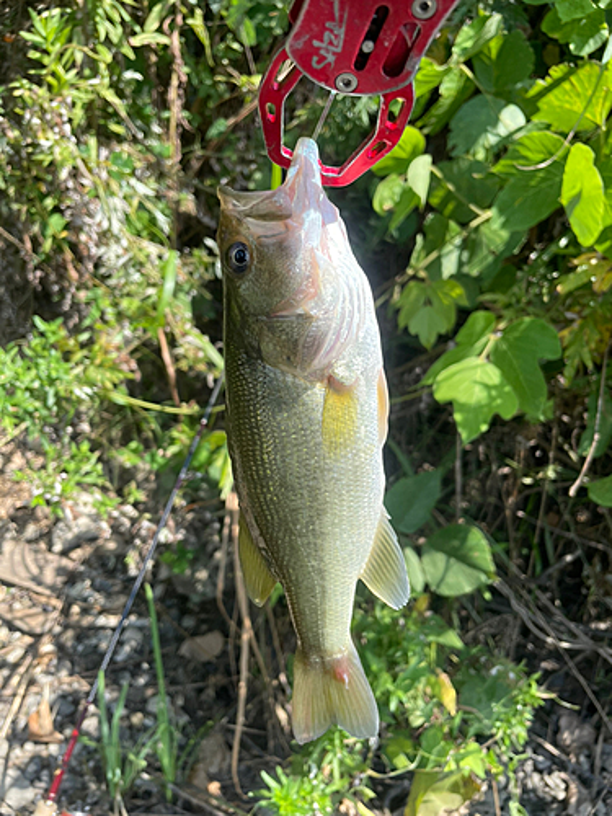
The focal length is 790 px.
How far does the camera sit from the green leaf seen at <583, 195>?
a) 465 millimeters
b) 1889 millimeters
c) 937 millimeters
a
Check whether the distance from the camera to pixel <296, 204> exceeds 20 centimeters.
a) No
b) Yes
b
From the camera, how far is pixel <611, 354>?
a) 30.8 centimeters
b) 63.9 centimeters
b
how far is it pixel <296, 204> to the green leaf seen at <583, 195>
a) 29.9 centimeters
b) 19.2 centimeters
b
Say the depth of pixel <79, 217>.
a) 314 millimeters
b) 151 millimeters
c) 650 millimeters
c
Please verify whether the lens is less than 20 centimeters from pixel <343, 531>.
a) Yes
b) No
b
